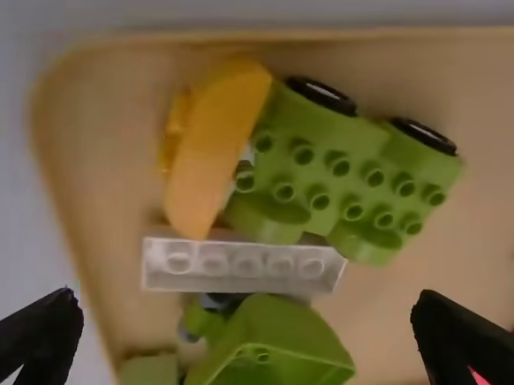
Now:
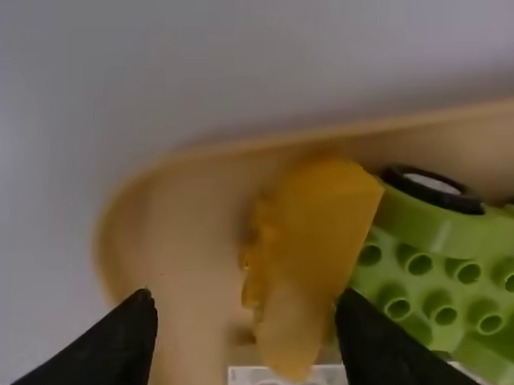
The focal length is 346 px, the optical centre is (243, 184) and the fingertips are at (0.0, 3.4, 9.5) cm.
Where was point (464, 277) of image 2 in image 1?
[338, 171]
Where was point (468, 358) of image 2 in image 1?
[336, 239]
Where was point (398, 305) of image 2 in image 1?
[284, 190]
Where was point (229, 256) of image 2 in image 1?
[151, 144]
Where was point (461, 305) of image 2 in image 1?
[334, 194]
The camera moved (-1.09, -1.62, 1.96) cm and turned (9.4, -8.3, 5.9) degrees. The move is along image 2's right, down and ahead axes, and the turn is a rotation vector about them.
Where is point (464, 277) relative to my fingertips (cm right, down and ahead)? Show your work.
Match in image 1: (338, 171)
Lens distortion: small
Without the rotation = (338, 171) rotated by (-9.4, 8.3, -5.9) degrees = (396, 216)
Parallax in x = 396 - 464 = -68 px
Pixels from centre = 396 - 243 = 153 px
Depth = (focal length * move right - pixels from centre * move ahead) / parallax = (346 * (-1.09) - 153 * 1.96) / (-68) = (-377.14 - 299.88) / (-68) = -677.02 / (-68) = 10.0 cm
Right of the camera = (x - centre x) * depth / focal length = (464 - 243) * 10.0 / 346 = 6.4 cm
Down from the camera = (y - centre y) * depth / focal length = (277 - 184) * 10.0 / 346 = 2.7 cm
From the fingertips = (right, down, depth) - fingertips = (6.4, 2.7, 10.0) - (0.0, 3.4, 9.5) = (6.4, -0.7, 0.5) cm
Between the fingers? no
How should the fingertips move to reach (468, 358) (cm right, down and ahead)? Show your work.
Match in image 1: (336, 239)
Lens distortion: small
Without the rotation = (336, 239) rotated by (-9.4, 8.3, -5.9) degrees = (406, 290)
Parallax in y = 290 - 358 = -68 px
Pixels from centre = 290 - 184 = 106 px
Depth = (focal length * move down - pixels from centre * move ahead) / parallax = (346 * (-1.62) - 106 * 1.96) / (-68) = (-560.52 - 207.76) / (-68) = -768.28 / (-68) = 11.3 cm
Right of the camera = (x - centre x) * depth / focal length = (468 - 243) * 11.3 / 346 = 7.3 cm
Down from the camera = (y - centre y) * depth / focal length = (358 - 184) * 11.3 / 346 = 5.7 cm
From the fingertips = (right, down, depth) - fingertips = (7.3, 5.7, 11.3) - (0.0, 3.4, 9.5) = (7.3, 2.3, 1.8) cm
Between the fingers? no
